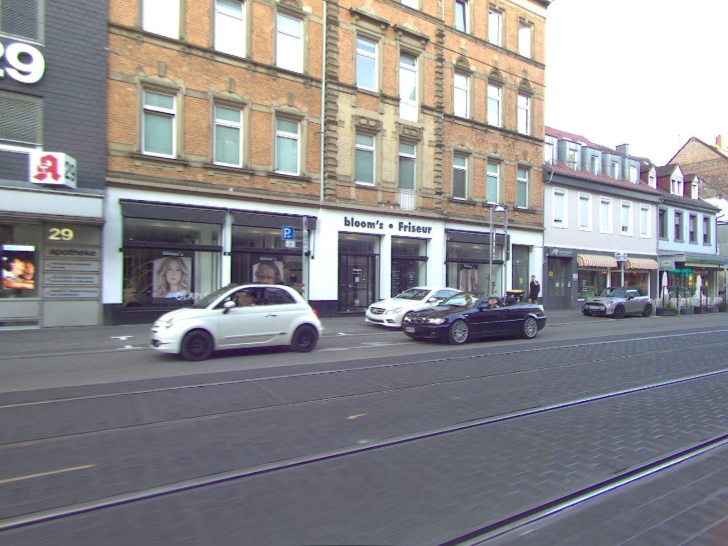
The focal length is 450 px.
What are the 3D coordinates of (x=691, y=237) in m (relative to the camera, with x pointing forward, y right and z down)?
(35.09, 25.04, -2.61)

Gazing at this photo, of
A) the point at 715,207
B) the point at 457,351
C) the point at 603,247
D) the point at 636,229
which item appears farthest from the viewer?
the point at 715,207

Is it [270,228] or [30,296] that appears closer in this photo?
[30,296]

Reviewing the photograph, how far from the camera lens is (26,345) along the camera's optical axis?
9.89 metres

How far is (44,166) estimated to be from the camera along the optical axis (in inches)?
456

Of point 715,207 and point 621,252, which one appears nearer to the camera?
point 621,252

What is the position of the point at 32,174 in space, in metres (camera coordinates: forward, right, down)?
(11.52, -8.72, -2.50)

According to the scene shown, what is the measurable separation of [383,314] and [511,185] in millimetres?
12920

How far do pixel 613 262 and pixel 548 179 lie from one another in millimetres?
7063

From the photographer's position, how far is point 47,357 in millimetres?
8520

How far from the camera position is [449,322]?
437 inches

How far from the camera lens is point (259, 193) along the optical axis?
52.7 feet

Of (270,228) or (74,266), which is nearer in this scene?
(74,266)

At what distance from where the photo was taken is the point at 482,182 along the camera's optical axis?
22562 millimetres

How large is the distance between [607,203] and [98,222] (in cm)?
2818

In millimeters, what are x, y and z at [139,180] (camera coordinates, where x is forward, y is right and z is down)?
(13890, -7061, -2790)

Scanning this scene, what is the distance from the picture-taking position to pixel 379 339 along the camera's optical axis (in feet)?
38.1

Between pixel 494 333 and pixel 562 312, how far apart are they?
10516 mm

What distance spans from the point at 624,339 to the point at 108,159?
50.2 feet

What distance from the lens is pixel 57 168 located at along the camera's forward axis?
11.7 m

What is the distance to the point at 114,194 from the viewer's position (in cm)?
1371

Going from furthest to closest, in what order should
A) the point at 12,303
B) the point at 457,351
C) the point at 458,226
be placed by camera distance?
the point at 458,226 > the point at 12,303 > the point at 457,351

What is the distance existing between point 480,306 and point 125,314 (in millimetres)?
10704
